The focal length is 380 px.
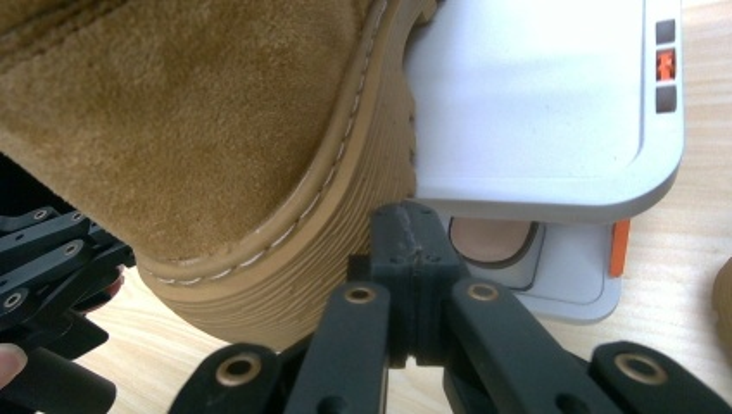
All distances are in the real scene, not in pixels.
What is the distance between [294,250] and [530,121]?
0.089 m

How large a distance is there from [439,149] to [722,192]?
0.218m

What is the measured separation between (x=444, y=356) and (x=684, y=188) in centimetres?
25.8

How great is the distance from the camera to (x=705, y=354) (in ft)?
0.683

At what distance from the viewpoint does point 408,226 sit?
0.094 meters

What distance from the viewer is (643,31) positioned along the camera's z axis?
0.118 m

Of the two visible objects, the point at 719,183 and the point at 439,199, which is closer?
the point at 439,199

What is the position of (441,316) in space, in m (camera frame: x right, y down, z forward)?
(0.016, 0.023, 0.078)

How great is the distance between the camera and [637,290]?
0.234 meters

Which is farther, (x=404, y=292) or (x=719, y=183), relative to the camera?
(x=719, y=183)

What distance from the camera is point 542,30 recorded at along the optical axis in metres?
0.139

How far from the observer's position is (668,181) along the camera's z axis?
0.328ft

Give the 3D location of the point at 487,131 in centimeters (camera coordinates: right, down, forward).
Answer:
(4.3, -2.7, 13.3)

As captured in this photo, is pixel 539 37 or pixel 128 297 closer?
pixel 539 37

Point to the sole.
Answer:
(346, 259)

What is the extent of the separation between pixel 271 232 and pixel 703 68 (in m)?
0.331

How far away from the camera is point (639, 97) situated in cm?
11.0

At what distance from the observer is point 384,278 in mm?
78
